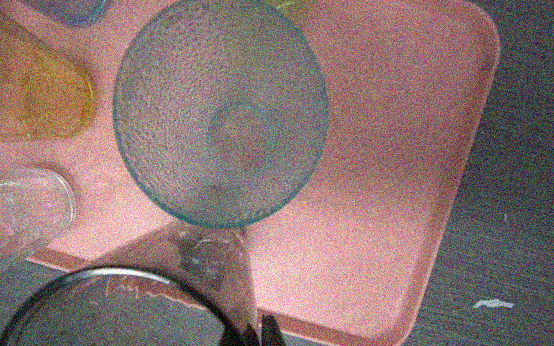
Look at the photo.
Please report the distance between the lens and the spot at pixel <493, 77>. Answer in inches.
It's roughly 8.2in from the lens.

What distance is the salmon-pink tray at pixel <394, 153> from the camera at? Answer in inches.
Maybe 8.5in.

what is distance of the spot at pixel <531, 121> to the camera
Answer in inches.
Somewhere near 8.9in.

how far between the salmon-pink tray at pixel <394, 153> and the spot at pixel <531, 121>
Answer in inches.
Somewhere around 4.5in.

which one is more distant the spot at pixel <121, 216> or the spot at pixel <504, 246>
I'd go with the spot at pixel <504, 246>.

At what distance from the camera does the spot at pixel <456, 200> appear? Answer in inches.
8.8in or so.

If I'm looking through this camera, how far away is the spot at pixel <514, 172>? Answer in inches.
Estimated at 9.0in.

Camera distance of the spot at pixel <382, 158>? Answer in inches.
Approximately 8.5in.

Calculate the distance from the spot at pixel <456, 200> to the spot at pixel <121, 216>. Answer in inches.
It comes to 11.2in.

